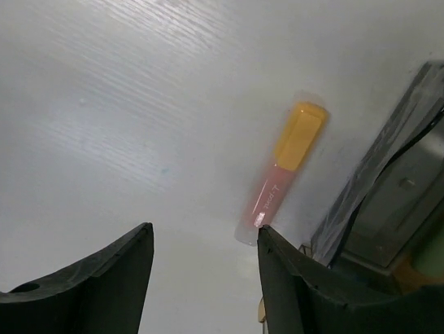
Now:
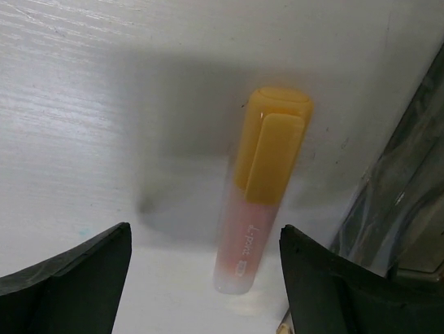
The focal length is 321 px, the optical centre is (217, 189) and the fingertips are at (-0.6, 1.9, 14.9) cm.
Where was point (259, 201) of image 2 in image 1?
[284, 167]
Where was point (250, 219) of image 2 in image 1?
[275, 180]
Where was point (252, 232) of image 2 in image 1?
[274, 191]
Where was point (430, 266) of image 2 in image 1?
[383, 262]
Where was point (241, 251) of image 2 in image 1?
[262, 205]
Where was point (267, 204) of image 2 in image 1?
[290, 169]
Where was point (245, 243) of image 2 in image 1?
[268, 198]
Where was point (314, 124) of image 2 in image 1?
[326, 129]
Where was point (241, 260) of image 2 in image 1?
[261, 212]
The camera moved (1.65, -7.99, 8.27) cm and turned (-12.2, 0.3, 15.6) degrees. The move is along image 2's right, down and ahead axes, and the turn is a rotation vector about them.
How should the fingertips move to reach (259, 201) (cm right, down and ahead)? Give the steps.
Match in image 1: (284, 167)
Lens distortion: small
Corrected for the turn = (284, 167) rotated by (12.2, -0.3, -15.6) degrees = (267, 79)
Parallax in y = 79 - 201 = -122 px
Pixels from centre = 79 - 189 = -110 px
Depth = (focal length * move down - pixels from centre * move ahead) / parallax = (321 * (-7.99) - (-110) * 8.27) / (-122) = (-2564.79 - (-909.7)) / (-122) = -1655.09 / (-122) = 13.6 cm
Right of the camera = (x - centre x) * depth / focal length = (259 - 217) * 13.6 / 321 = 1.8 cm
Down from the camera = (y - centre y) * depth / focal length = (201 - 189) * 13.6 / 321 = 0.5 cm
From the fingertips = (right, down, depth) - fingertips = (1.8, 0.5, 13.6) - (-0.6, 1.9, 14.9) = (2.4, -1.4, -1.3) cm
Would the fingertips close on that exact spot? no
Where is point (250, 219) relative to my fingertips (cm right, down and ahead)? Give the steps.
Match in image 1: (275, 180)
Lens distortion: small
Corrected for the turn = (275, 180) rotated by (12.2, -0.3, -15.6) degrees = (261, 95)
Parallax in y = 95 - 219 = -124 px
Pixels from centre = 95 - 189 = -94 px
Depth = (focal length * move down - pixels from centre * move ahead) / parallax = (321 * (-7.99) - (-94) * 8.27) / (-124) = (-2564.79 - (-777.38)) / (-124) = -1787.41 / (-124) = 14.4 cm
Right of the camera = (x - centre x) * depth / focal length = (250 - 217) * 14.4 / 321 = 1.5 cm
Down from the camera = (y - centre y) * depth / focal length = (219 - 189) * 14.4 / 321 = 1.3 cm
From the fingertips = (right, down, depth) - fingertips = (1.5, 1.3, 14.4) - (-0.6, 1.9, 14.9) = (2.1, -0.6, -0.5) cm
Would the fingertips close on that exact spot? maybe
